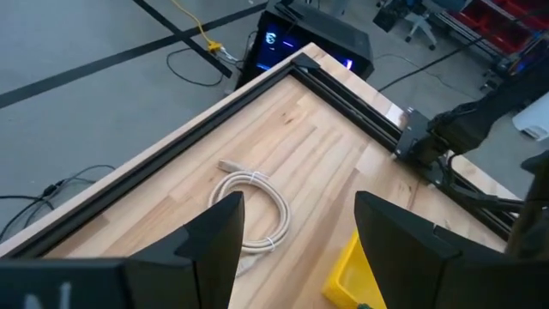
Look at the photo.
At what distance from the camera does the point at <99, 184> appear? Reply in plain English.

The distance between the lens and the point at <99, 184> is 0.373 meters.

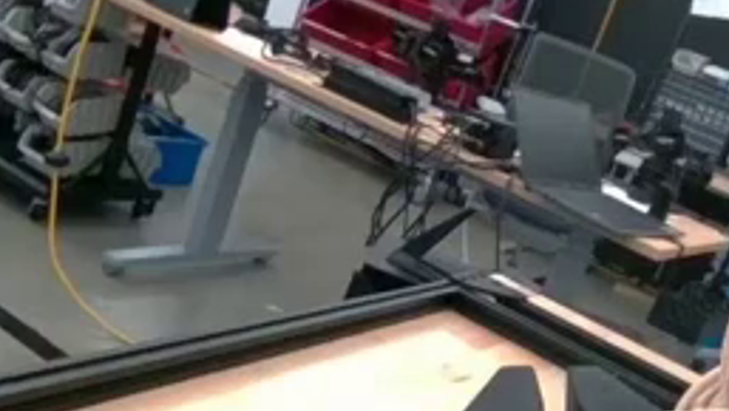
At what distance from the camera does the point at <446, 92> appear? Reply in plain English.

The distance between the lens and the point at <446, 92> is 2.842 meters.

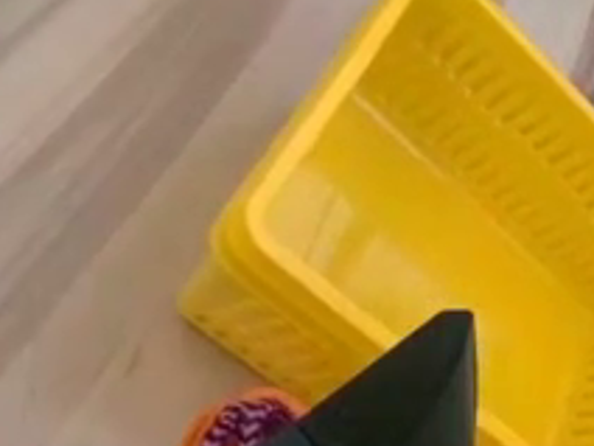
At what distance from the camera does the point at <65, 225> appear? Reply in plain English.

The distance between the lens and the point at <65, 225> is 0.253 meters.

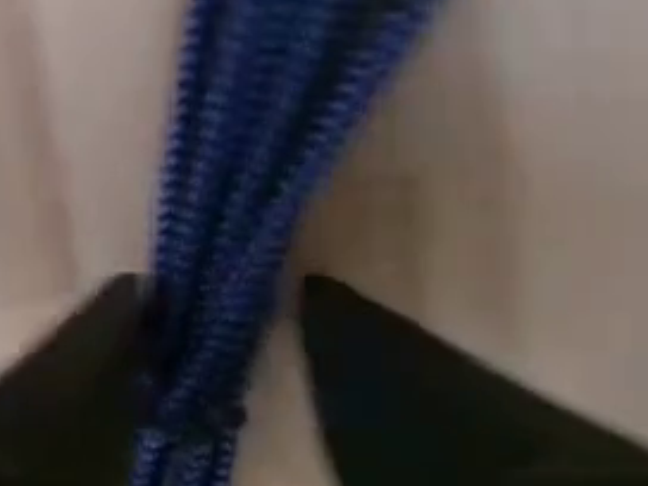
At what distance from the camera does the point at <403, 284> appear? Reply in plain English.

The distance between the lens and the point at <403, 284> is 0.096 meters.

